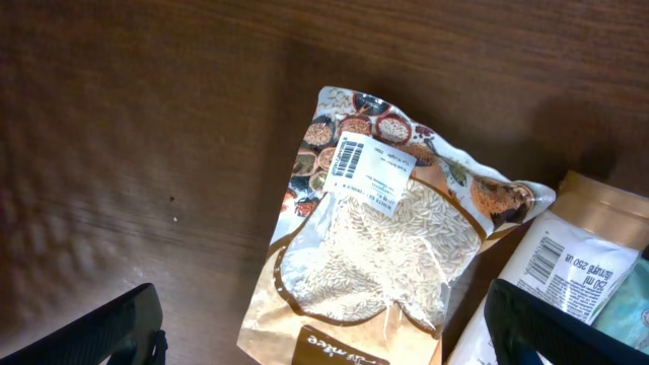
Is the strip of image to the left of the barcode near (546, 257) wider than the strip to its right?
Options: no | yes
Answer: yes
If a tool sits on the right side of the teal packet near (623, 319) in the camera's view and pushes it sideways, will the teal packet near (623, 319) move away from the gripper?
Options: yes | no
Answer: no
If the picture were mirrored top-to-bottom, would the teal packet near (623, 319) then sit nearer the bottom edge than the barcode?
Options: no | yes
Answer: no
